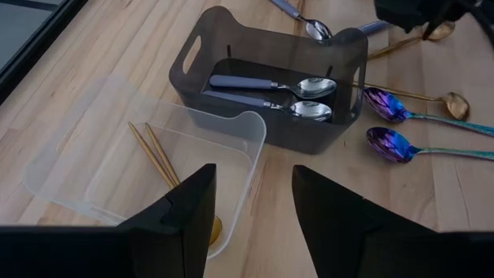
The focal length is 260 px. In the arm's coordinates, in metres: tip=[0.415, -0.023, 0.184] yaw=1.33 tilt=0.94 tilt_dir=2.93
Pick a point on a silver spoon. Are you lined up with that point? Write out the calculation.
Silver spoon: at (315, 87)
Spot straight below the gripper: (252, 255)
Offset right in the picture ≈ 0.086 m
Offset up in the picture ≈ 0.190 m
Picture right, in the arm's axes = (cos(yaw), sin(yaw)) = (cos(1.33), sin(1.33)) = (0.238, 0.971)
Picture up, in the arm's axes = (-sin(yaw), cos(yaw)) = (-0.971, 0.238)
Move = offset right × picture right + offset up × picture up = 0.086 × (0.238, 0.971) + 0.190 × (-0.971, 0.238) = (-0.164, 0.129) m
New position = tip + move = (0.415, -0.023) + (-0.164, 0.129) = (0.251, 0.106) m
Distance to move = √((-0.164)² + 0.129²) = 0.209 m
Lined up (within 0.02 m)? 0.209 ≥ 0.02, so no
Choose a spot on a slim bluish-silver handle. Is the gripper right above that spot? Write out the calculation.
Slim bluish-silver handle: at (219, 81)
Spot straight below the gripper: (252, 255)
Offset right in the picture ≈ -0.037 m
Offset up in the picture ≈ 0.215 m
Picture right, in the arm's axes = (cos(yaw), sin(yaw)) = (cos(1.33), sin(1.33)) = (0.238, 0.971)
Picture up, in the arm's axes = (-sin(yaw), cos(yaw)) = (-0.971, 0.238)
Move = offset right × picture right + offset up × picture up = -0.037 × (0.238, 0.971) + 0.215 × (-0.971, 0.238) = (-0.218, 0.015) m
New position = tip + move = (0.415, -0.023) + (-0.218, 0.015) = (0.197, -0.008) m
Distance to move = √((-0.218)² + 0.015²) = 0.219 m
Lined up (within 0.02 m)? 0.219 ≥ 0.02, so no
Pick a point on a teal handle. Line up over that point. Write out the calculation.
Teal handle: at (482, 127)
Spot straight below the gripper: (252, 255)
Offset right in the picture ≈ 0.278 m
Offset up in the picture ≈ 0.135 m
Picture right, in the arm's axes = (cos(yaw), sin(yaw)) = (cos(1.33), sin(1.33)) = (0.238, 0.971)
Picture up, in the arm's axes = (-sin(yaw), cos(yaw)) = (-0.971, 0.238)
Move = offset right × picture right + offset up × picture up = 0.278 × (0.238, 0.971) + 0.135 × (-0.971, 0.238) = (-0.065, 0.302) m
New position = tip + move = (0.415, -0.023) + (-0.065, 0.302) = (0.350, 0.279) m
Distance to move = √((-0.065)² + 0.302²) = 0.309 m
Lined up before the move (within 0.02 m)? 0.309 ≥ 0.02, so no
